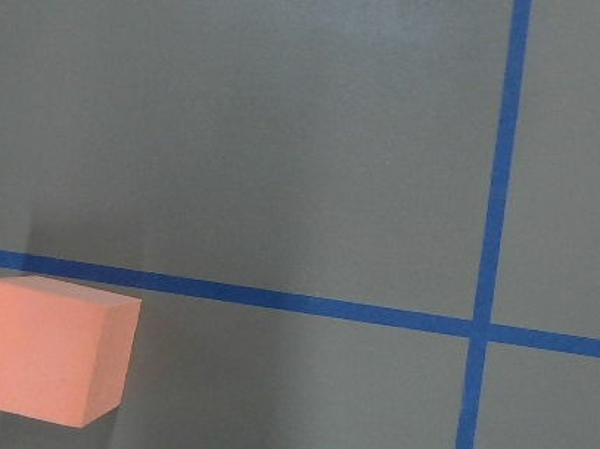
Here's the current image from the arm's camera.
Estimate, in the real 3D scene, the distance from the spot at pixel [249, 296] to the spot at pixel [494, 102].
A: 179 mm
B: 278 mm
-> A
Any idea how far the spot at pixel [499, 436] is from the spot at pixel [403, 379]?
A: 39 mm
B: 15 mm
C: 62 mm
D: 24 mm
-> C
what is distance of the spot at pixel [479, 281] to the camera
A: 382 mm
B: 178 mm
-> A
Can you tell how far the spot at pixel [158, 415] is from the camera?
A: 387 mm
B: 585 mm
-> A
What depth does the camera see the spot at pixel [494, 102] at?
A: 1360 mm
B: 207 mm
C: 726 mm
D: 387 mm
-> D
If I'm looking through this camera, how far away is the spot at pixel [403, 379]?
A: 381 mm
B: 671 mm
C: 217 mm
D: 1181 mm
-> A
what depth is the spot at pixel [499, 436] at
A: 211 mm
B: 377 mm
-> B
